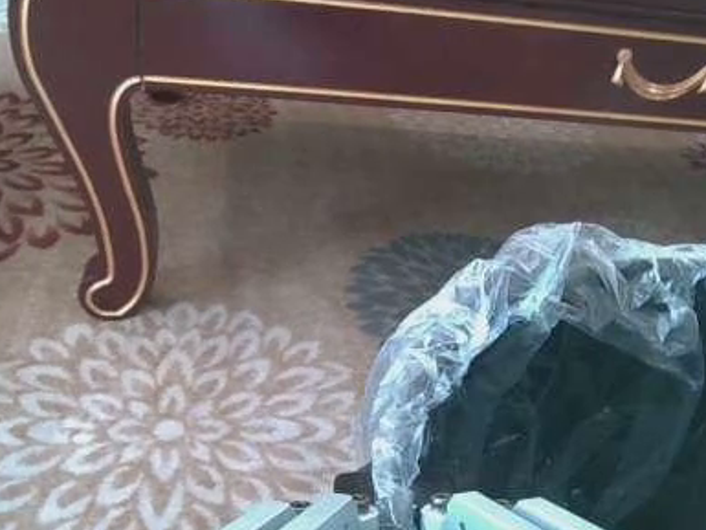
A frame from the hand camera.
Prompt: How far back from the lens is the curved table leg near (114, 164)? I need it in centimetres.
Response: about 80.3 cm

Prompt: How far away from the viewer does pixel (195, 261) sit? I need it in centimetres.
Response: about 104.4 cm

Prompt: Using depth, how far is pixel (164, 169) from the curved table leg near (114, 164)? I need it in centimetres.
Response: about 45.7 cm

Prompt: Of pixel (8, 156) and pixel (483, 83), which is a longer way from the camera?
Response: pixel (8, 156)

Prompt: Which is nearer in depth, pixel (189, 136) or pixel (11, 365)?
Response: pixel (11, 365)

Prompt: Quick one: pixel (164, 169) or pixel (261, 81), which is farther out from the camera?
Response: pixel (164, 169)

